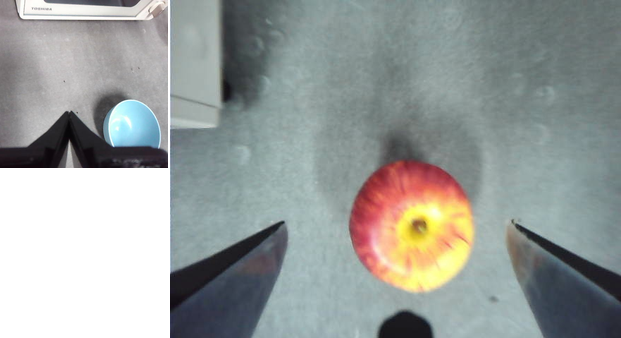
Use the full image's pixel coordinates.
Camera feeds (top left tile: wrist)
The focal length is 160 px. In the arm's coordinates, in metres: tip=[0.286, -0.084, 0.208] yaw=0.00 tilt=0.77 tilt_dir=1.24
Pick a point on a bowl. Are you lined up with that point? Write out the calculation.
Bowl: at (132, 124)
Where the gripper would land if lowered straight down: (38, 135)
Error right in the picture ≈ 0.211 m
Error up in the picture ≈ 0.027 m
Picture right, in the arm's axes = (cos(yaw), sin(yaw)) = (cos(0.00), sin(0.00)) = (1.000, 0.000)
Picture up, in the arm's axes = (-sin(yaw), cos(yaw)) = (0.000, 1.000)
Move = error right * picture right + error up * picture up = 0.211 * (1.000, 0.000) + 0.027 * (0.000, 1.000) = (0.211, 0.027) m
Target = tip + move = (0.286, -0.084) + (0.211, 0.027) = (0.497, -0.057) m
Length of the move = sqrt(0.211^2 + 0.027^2) = 0.213 m
Lined up (within 0.02 m)? 0.213 >= 0.02, so no
